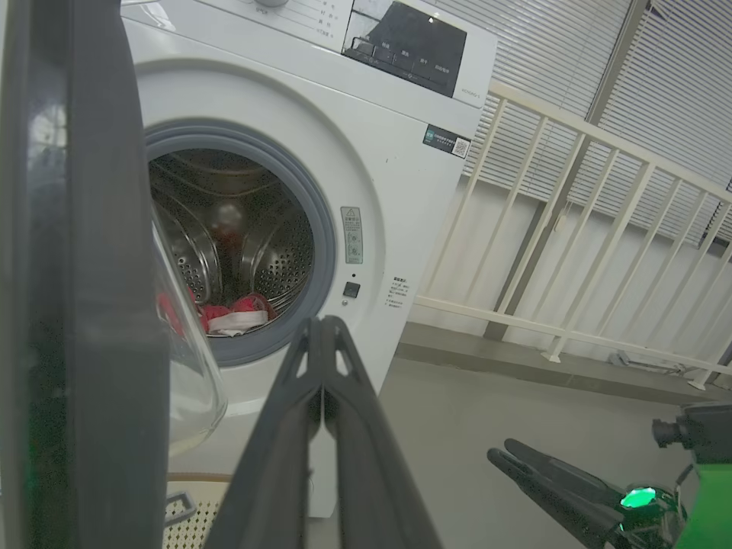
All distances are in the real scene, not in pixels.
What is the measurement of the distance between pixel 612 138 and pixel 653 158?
0.21 metres

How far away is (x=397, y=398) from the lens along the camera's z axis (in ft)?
3.83

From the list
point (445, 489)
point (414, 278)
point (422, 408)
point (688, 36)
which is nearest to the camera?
point (414, 278)

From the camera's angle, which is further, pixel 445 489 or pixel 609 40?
pixel 609 40

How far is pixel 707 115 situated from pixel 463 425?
5.502ft

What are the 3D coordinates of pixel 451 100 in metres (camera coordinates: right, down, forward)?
(0.103, -0.213, 0.467)

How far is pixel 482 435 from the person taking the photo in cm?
112.2

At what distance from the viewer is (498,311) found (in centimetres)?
165.4

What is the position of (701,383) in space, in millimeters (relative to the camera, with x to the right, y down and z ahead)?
(1620, 526, 1965)

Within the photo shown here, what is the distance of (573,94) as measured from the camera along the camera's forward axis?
1.47m

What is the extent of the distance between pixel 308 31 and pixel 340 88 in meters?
0.07

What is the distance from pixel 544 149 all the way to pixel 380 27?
4.052ft

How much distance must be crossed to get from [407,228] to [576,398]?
4.559 ft

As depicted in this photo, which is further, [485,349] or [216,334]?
[485,349]

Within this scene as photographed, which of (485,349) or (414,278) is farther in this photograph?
(485,349)

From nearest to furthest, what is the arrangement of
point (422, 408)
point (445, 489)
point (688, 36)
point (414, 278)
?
point (414, 278) < point (445, 489) < point (422, 408) < point (688, 36)

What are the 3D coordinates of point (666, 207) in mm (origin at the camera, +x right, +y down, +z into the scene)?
(1218, -276, 1639)

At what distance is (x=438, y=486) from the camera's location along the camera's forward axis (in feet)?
2.86

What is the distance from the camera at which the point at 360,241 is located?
512 millimetres

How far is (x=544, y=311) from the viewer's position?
169.4 centimetres

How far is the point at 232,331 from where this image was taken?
1.891ft

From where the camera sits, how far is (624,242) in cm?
166.7

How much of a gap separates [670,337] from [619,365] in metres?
0.31
